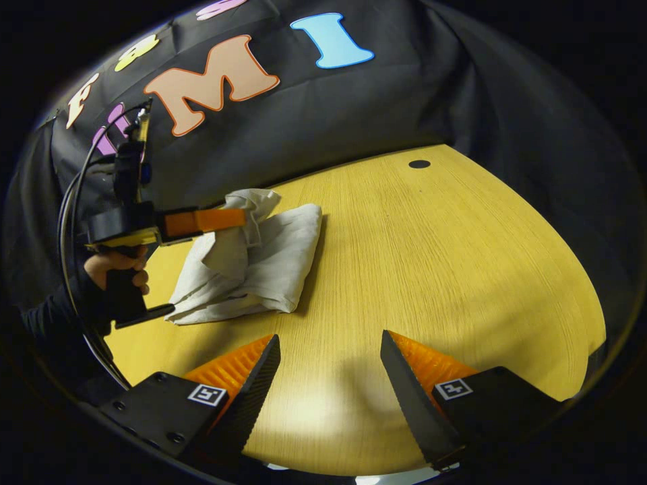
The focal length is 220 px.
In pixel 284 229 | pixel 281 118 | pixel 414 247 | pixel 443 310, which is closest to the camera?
pixel 443 310

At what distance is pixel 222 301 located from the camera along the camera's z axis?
0.30 m

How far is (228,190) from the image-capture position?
0.69 m

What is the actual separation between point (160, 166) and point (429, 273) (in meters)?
0.85

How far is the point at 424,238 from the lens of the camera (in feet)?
0.97

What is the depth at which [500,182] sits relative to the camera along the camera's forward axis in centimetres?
33.2

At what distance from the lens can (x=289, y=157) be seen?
1.979 feet

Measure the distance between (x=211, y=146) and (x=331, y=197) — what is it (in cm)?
44.1

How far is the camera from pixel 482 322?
17.0cm

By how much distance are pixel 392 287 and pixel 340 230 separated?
0.16 metres

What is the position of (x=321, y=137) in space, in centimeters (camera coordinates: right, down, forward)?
(-0.8, -34.2, 55.5)

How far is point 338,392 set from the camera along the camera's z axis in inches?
6.65

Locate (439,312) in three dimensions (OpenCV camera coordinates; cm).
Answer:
(12.9, 8.7, 20.3)

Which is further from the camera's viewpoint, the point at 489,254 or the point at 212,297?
the point at 212,297

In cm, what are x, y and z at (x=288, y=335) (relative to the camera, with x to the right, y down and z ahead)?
(-4.4, 13.2, 24.7)

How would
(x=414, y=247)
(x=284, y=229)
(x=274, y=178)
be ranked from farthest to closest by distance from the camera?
(x=274, y=178) > (x=284, y=229) > (x=414, y=247)

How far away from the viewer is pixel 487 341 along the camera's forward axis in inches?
5.94

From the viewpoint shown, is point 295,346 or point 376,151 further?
point 376,151

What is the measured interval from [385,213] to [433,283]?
0.18 m

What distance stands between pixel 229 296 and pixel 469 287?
1.095 ft

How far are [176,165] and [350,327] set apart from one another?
0.76m

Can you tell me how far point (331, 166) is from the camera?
64.1 cm
